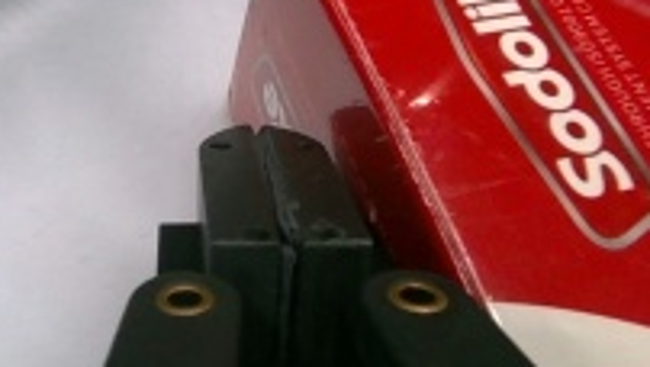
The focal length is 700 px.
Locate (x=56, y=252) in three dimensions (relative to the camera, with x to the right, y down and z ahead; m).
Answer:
(-0.048, 0.013, 0.120)

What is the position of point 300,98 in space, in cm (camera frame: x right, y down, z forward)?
(-0.4, -1.2, 9.6)

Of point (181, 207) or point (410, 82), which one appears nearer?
point (410, 82)

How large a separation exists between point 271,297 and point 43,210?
0.065 metres

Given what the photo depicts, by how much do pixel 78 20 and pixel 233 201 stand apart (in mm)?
82

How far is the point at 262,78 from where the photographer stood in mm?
110

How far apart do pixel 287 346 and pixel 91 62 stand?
85mm

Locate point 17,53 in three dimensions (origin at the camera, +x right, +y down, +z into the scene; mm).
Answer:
(-64, -27, 136)

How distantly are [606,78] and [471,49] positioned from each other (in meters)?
0.019

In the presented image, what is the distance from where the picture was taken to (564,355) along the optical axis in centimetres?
7.2

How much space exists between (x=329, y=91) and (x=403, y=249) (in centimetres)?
2.1

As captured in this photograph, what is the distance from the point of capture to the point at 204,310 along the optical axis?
0.068 m

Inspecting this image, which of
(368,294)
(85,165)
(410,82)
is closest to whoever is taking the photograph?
(368,294)

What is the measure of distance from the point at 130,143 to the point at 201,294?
0.071m

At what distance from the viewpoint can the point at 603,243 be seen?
9.3cm

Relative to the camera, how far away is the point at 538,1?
0.108 m

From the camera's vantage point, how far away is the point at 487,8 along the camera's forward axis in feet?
0.346

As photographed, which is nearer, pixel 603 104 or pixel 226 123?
pixel 603 104

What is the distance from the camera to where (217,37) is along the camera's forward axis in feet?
0.492

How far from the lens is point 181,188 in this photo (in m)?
0.132

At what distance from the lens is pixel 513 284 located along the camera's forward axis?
7.4 centimetres

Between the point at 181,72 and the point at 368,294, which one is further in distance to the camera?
the point at 181,72

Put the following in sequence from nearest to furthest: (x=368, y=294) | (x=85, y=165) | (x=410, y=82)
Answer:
(x=368, y=294)
(x=410, y=82)
(x=85, y=165)
